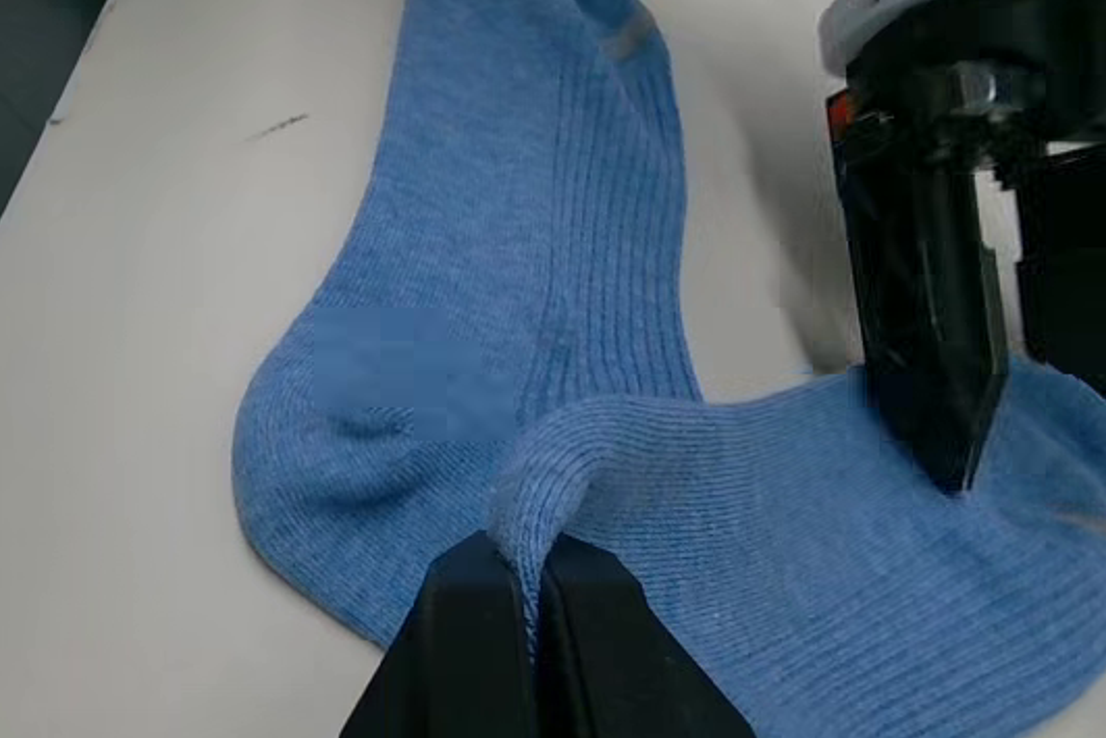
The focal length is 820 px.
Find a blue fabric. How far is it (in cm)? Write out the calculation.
Position in the image: (481, 371)
Opposite edges: (357, 219), (1072, 698)
Span in pixels = √((1072 − 357)² + (698 − 219)²) = 861 px
Real span ≈ 16.7 cm
Distance = focal length × real span ÷ span in pixels = 820 × 16.7 ÷ 861 = 15.9 cm
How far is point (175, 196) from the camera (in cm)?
16.0
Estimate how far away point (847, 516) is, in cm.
16.0
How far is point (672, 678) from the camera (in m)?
0.067
